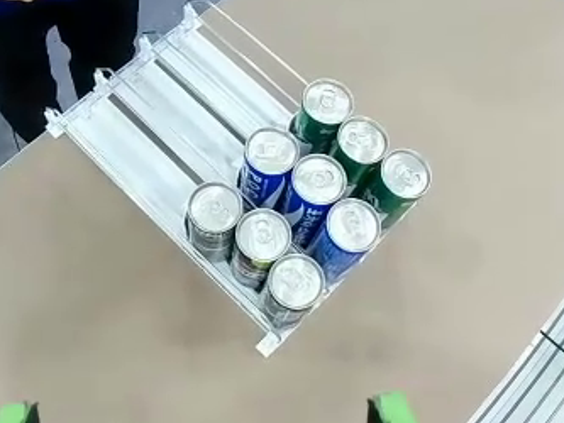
Question: Depth to pixel (376, 71), please. Report lengths in inches.
Answer: 31.0

Question: So which is further, pixel (253, 38) or pixel (26, 296)?
Answer: pixel (253, 38)

Question: Check: pixel (26, 124) nearer than 30 inches to camera?
Answer: No

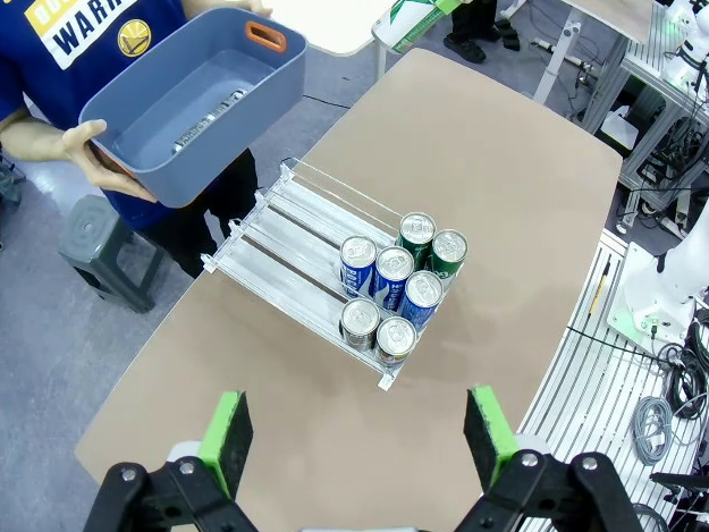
Question: Depth to pixel (31, 338), please. Report lengths in inches.
Answer: 58.9

Question: So which is further, pixel (314, 498) or pixel (390, 32)?
Answer: pixel (314, 498)

Question: Check: pixel (421, 188) nearer than 50 inches to camera?
Answer: Yes

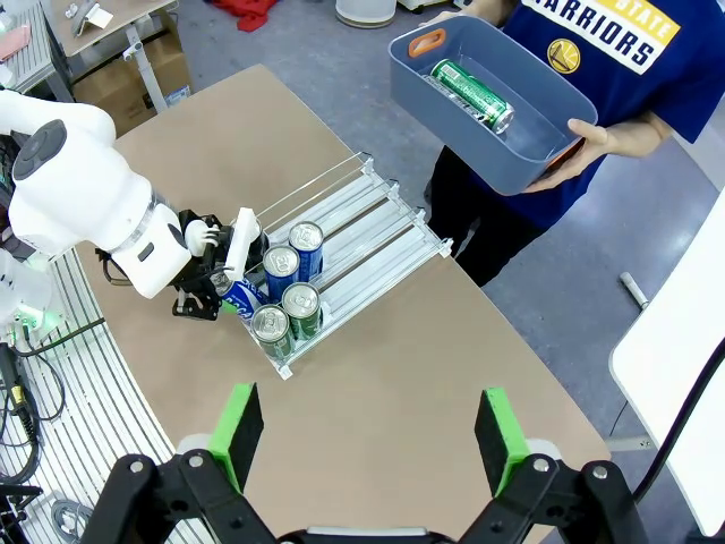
Question: Depth to pixel (278, 443), please. Report lengths in inches.
Answer: 23.7

Question: So which is further, pixel (130, 78) or pixel (304, 193)?
Answer: pixel (130, 78)

Question: Check: pixel (446, 526) nearer than 9.6 inches to camera?
Answer: No

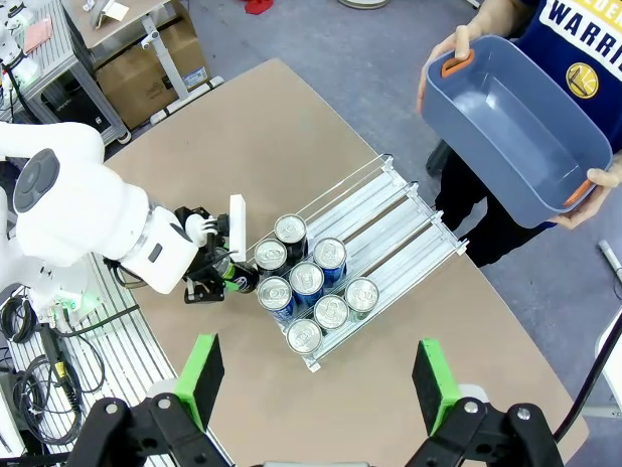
Question: Depth to pixel (352, 317), please. Report lengths in inches.
Answer: 24.7

Question: So which is further, pixel (601, 240) or pixel (610, 117)?
Answer: pixel (601, 240)

Question: Check: pixel (46, 82) nearer than 20 inches to camera?
Answer: No

